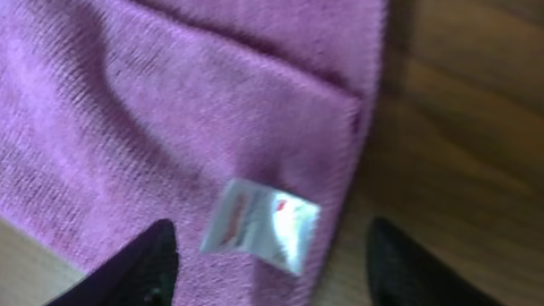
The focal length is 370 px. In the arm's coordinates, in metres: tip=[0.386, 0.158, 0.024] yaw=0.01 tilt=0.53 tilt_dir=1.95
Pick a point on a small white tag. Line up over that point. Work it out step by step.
Small white tag: at (264, 219)
Going straight down, the gripper lands at: (280, 227)
Error right in the image ≈ -0.005 m
Error up in the image ≈ 0.002 m
Image right, in the arm's axes = (cos(yaw), sin(yaw)) = (cos(0.01), sin(0.01)) = (1.000, 0.010)
Image up, in the arm's axes = (-sin(yaw), cos(yaw)) = (-0.010, 1.000)
Move = error right × image right + error up × image up = -0.005 × (1.000, 0.010) + 0.002 × (-0.010, 1.000) = (-0.005, 0.002) m
Target = tip + move = (0.386, 0.158) + (-0.005, 0.002) = (0.381, 0.160) m
Distance to move = √((-0.005)² + 0.002²) = 0.005 m
Lined up before the move (within 0.02 m)? 0.005 < 0.02, so yes
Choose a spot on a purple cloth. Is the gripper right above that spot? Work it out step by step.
Purple cloth: at (143, 43)
Going straight down, the gripper lands at: (280, 227)
Error right in the image ≈ -0.050 m
Error up in the image ≈ 0.061 m
Image right, in the arm's axes = (cos(yaw), sin(yaw)) = (cos(0.01), sin(0.01)) = (1.000, 0.010)
Image up, in the arm's axes = (-sin(yaw), cos(yaw)) = (-0.010, 1.000)
Move = error right × image right + error up × image up = -0.050 × (1.000, 0.010) + 0.061 × (-0.010, 1.000) = (-0.051, 0.060) m
Target = tip + move = (0.386, 0.158) + (-0.051, 0.060) = (0.335, 0.218) m
Distance to move = √((-0.051)² + 0.060²) = 0.079 m
Lined up (within 0.02 m)? 0.079 ≥ 0.02, so no
